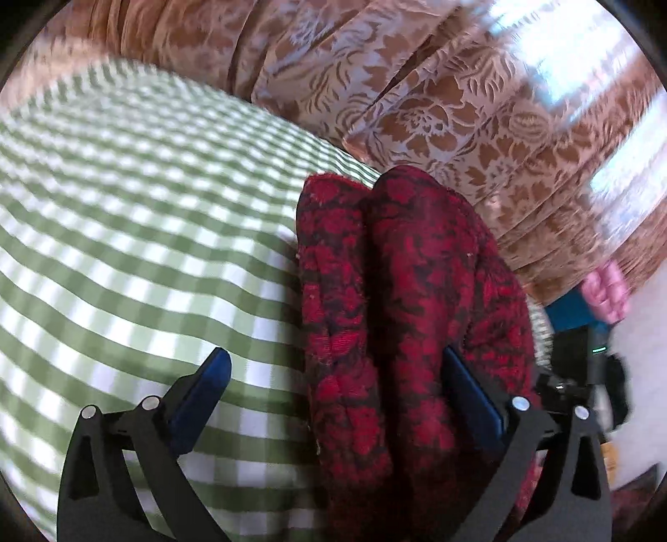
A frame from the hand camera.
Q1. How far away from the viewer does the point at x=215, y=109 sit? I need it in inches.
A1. roughly 10.6 in

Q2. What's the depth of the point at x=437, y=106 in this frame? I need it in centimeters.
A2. roughly 36.3 cm

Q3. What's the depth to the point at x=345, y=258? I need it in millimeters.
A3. roughly 115 mm

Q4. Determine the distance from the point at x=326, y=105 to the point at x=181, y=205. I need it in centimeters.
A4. roughly 33.9 cm

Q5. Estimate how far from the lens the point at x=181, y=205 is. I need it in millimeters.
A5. roughly 164 mm

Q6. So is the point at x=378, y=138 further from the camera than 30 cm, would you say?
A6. yes

